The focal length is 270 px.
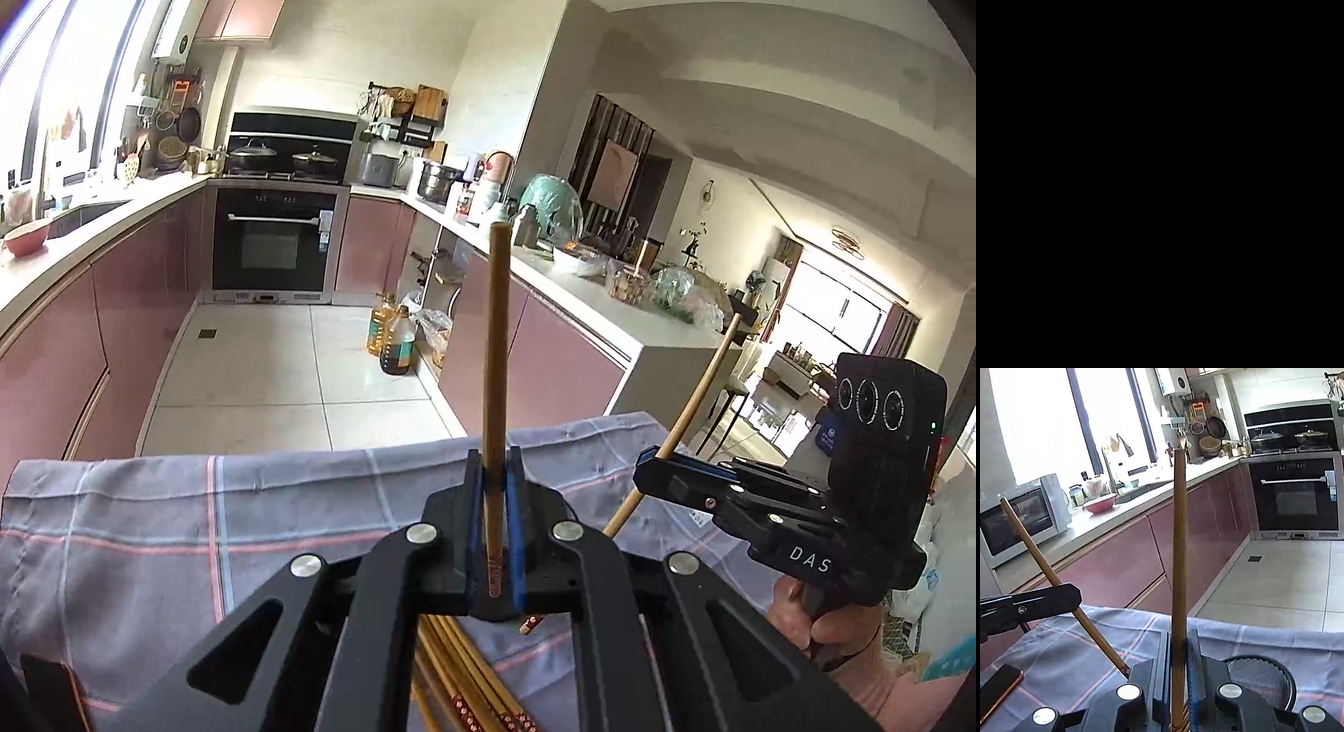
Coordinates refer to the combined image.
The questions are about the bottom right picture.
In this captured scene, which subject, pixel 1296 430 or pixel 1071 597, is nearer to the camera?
pixel 1071 597

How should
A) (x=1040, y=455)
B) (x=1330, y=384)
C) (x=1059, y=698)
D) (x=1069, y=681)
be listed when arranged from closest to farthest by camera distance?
(x=1059, y=698), (x=1069, y=681), (x=1040, y=455), (x=1330, y=384)

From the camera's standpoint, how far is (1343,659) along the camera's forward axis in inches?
10.28

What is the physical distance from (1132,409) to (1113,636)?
2.259 meters

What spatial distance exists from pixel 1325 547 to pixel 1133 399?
6.978ft

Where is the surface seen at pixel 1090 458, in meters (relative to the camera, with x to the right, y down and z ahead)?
(-0.509, -0.658, 1.815)

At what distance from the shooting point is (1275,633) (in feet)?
1.126

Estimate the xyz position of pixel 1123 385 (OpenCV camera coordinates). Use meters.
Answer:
(-0.358, -1.480, 2.093)

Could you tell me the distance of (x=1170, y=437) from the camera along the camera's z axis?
2338 millimetres

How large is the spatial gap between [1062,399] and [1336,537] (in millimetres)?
2429

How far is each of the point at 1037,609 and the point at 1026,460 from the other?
1560 mm

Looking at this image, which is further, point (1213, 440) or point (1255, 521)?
point (1213, 440)

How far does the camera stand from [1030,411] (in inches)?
54.90

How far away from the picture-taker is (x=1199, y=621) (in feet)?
1.387

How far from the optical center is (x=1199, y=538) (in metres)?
1.673

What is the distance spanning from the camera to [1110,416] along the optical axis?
198.7cm

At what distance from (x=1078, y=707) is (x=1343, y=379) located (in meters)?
2.906

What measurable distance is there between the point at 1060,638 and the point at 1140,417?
89.39 inches

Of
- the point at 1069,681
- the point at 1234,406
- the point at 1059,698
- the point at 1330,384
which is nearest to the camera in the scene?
the point at 1059,698

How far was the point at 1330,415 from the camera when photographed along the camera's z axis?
191.2 cm

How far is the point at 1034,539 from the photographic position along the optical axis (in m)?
0.961

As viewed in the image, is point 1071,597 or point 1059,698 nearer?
point 1071,597

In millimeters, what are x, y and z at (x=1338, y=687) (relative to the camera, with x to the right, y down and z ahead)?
(202, 154, 232)
